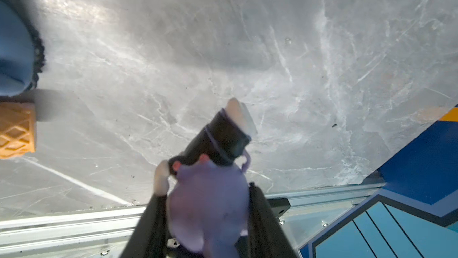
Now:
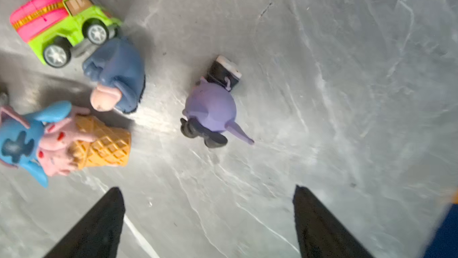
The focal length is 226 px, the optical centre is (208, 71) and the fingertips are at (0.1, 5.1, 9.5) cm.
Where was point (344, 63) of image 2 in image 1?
out of view
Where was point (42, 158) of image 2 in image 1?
out of view
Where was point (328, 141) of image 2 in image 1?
[316, 88]
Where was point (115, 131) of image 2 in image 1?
[4, 113]
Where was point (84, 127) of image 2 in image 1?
out of view
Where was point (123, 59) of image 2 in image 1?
out of view
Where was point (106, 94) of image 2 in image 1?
out of view
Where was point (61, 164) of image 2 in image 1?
out of view
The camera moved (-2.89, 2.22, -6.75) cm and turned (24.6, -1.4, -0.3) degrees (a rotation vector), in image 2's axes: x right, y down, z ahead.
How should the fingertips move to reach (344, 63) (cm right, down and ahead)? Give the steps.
Match in image 1: out of view, so can't triangulate
Estimated depth ~ 20.4 cm
Right of the camera = (x - centre x) * depth / focal length = (344 - 208) * 20.4 / 226 = 12.3 cm
Down from the camera = (y - centre y) * depth / focal length = (63 - 71) * 20.4 / 226 = -0.7 cm
From the fingertips = (right, down, depth) - fingertips = (12.3, -0.7, 20.4) - (0.1, 5.1, 9.5) = (12.2, -5.8, 10.9) cm
Between the fingers? no
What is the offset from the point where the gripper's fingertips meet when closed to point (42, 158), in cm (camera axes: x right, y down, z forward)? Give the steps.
Match in image 1: out of view, so can't triangulate
Estimated depth ~ 13.1 cm
Right of the camera ~ -9.6 cm
Down from the camera ~ 4.7 cm
From the fingertips = (right, down, depth) - fingertips = (-9.6, 4.7, 13.1) - (0.1, 5.1, 9.5) = (-9.7, -0.4, 3.6) cm
Between the fingers? no
